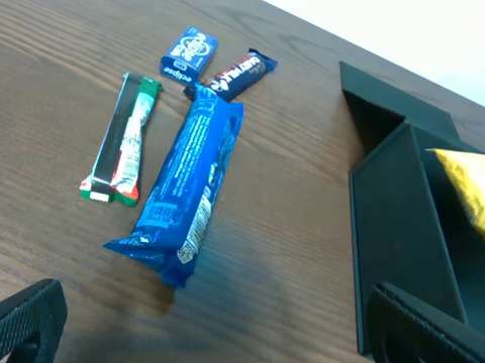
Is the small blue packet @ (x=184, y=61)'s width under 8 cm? yes
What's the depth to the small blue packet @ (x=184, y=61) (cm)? approx. 32.4 cm
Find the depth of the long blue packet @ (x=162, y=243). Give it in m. approx. 0.186 m
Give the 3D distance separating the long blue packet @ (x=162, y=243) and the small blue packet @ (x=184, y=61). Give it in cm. approx. 20.7 cm
